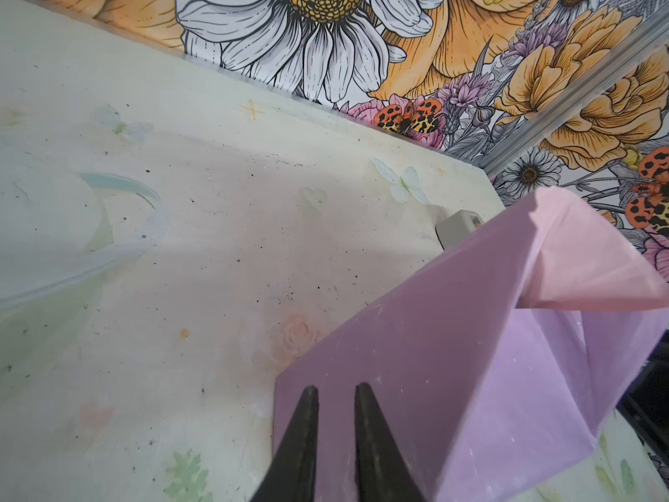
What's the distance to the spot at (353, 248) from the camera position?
It's 13.1 in away.

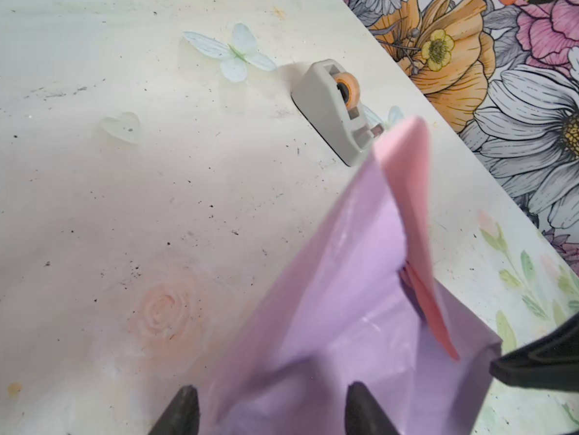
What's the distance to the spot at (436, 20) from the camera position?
It's 24.3 in away.

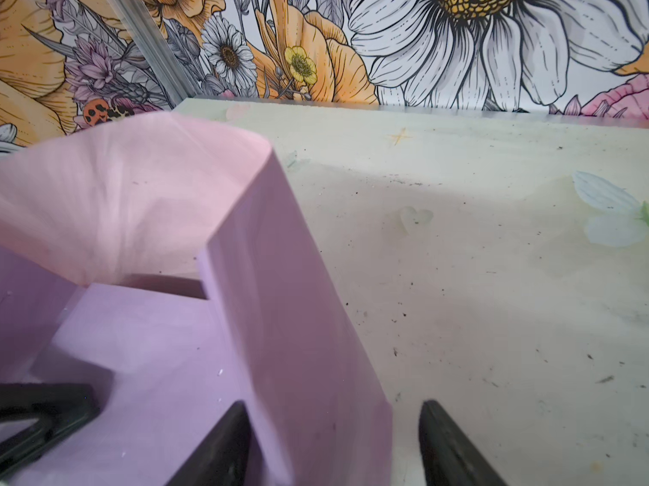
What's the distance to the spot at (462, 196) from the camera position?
It's 11.7 in away.

